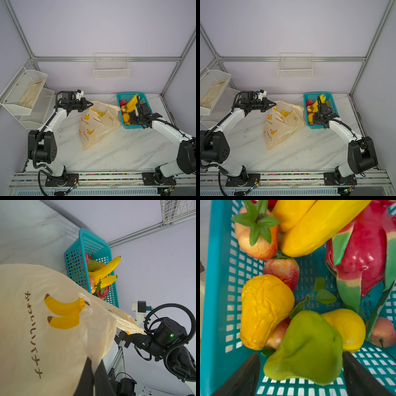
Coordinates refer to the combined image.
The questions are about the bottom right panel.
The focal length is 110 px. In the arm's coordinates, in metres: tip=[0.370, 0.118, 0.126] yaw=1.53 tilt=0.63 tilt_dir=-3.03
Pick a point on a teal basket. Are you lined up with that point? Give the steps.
Teal basket: pixel (212, 285)
Spot straight below the gripper: (298, 355)
Error right in the image ≈ -0.088 m
Error up in the image ≈ 0.061 m
Image right, in the arm's axes = (cos(yaw), sin(yaw)) = (cos(1.53), sin(1.53)) = (0.041, 0.999)
Image up, in the arm's axes = (-sin(yaw), cos(yaw)) = (-0.999, 0.041)
Move = error right * image right + error up * image up = -0.088 * (0.041, 0.999) + 0.061 * (-0.999, 0.041) = (-0.065, -0.085) m
Goal = tip + move = (0.370, 0.118) + (-0.065, -0.085) = (0.305, 0.033) m
Distance to move = sqrt((-0.065)^2 + (-0.085)^2) = 0.107 m
Lined up (within 0.02 m)? 0.107 >= 0.02, so no
